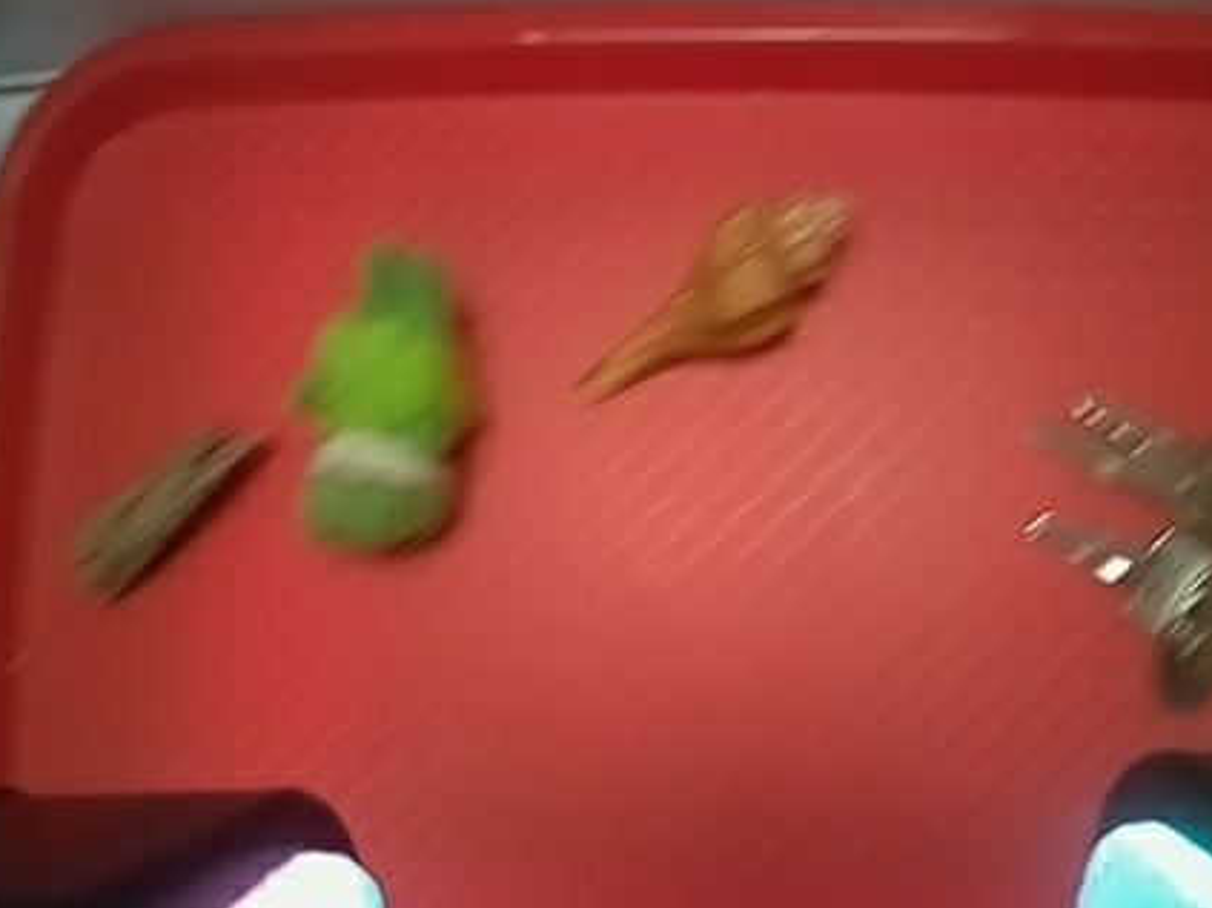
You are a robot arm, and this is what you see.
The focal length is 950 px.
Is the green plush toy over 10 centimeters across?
No.
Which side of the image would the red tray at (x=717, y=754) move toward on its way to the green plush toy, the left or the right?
Left.
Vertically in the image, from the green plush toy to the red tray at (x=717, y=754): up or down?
Down.
